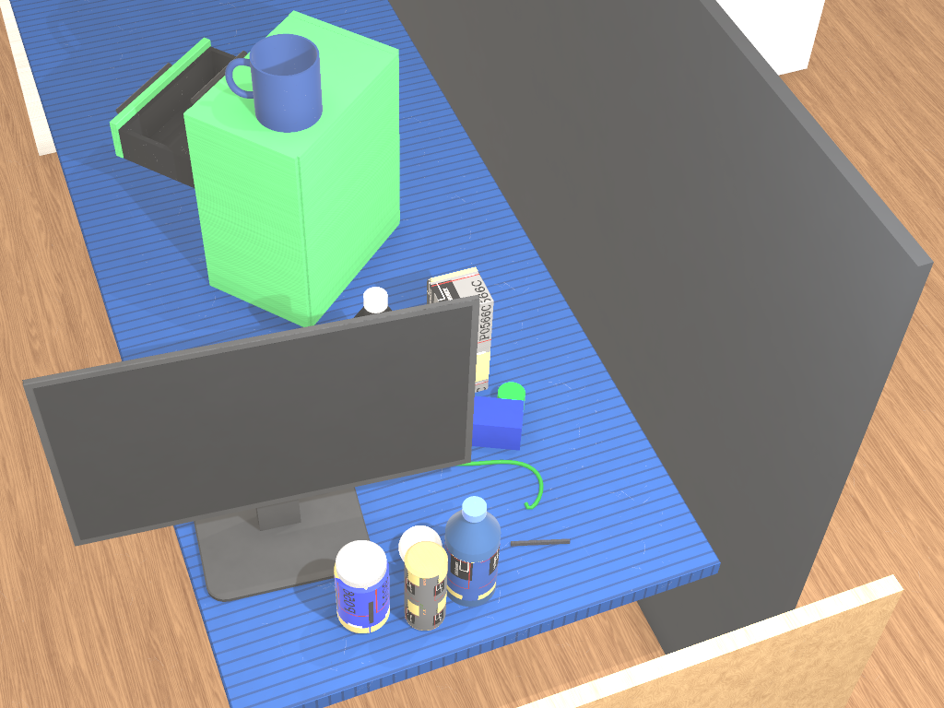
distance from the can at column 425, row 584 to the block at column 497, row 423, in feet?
1.1 ft
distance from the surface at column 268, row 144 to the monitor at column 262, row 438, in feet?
1.4 ft
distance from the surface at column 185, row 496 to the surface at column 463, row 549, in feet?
1.2 ft
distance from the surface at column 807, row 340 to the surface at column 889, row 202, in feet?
5.7 ft
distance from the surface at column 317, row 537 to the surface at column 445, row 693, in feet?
2.5 ft
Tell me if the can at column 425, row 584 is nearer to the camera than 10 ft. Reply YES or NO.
YES
